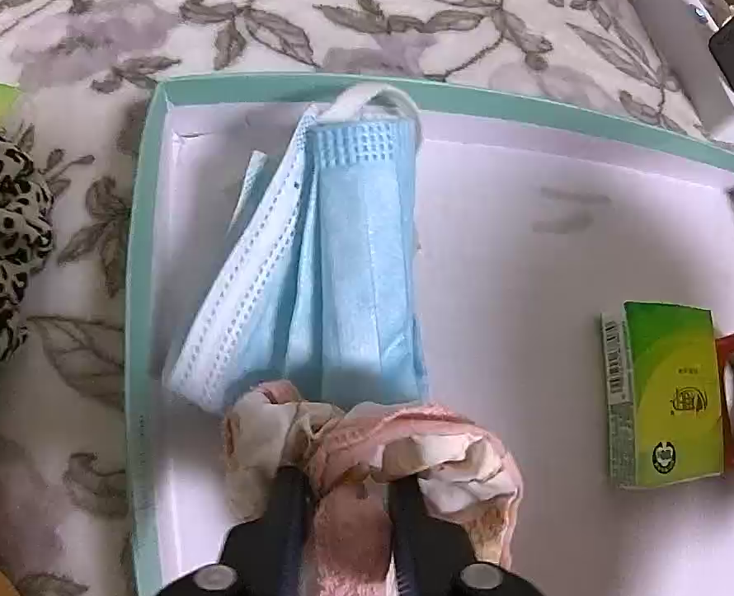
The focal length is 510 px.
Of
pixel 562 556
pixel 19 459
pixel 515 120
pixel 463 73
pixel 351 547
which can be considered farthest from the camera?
pixel 463 73

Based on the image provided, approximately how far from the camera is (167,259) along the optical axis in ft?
0.491

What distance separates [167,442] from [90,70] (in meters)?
0.154

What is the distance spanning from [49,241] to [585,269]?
0.620 feet

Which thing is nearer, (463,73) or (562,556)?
(562,556)

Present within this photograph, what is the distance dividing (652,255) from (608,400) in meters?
0.072

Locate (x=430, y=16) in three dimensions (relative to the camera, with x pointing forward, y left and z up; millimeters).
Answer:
(215, -31, 136)

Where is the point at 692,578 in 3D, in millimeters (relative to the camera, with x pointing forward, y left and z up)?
(156, -140, -112)

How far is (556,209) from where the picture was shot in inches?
7.46

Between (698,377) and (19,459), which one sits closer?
(19,459)

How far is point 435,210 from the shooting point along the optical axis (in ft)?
0.580

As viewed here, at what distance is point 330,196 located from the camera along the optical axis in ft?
0.418

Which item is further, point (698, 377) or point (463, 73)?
point (463, 73)

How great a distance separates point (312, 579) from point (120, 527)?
66 mm

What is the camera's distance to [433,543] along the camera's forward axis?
8.4 cm

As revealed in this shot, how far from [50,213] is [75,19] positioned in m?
0.107

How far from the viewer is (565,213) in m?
0.190

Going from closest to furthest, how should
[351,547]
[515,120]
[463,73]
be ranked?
1. [351,547]
2. [515,120]
3. [463,73]

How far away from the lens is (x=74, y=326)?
0.471ft

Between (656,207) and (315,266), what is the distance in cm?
16.9

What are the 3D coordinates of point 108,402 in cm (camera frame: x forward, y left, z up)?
(13.9, 7.9, -3.1)

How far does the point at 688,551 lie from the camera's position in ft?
0.523

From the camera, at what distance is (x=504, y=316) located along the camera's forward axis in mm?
170
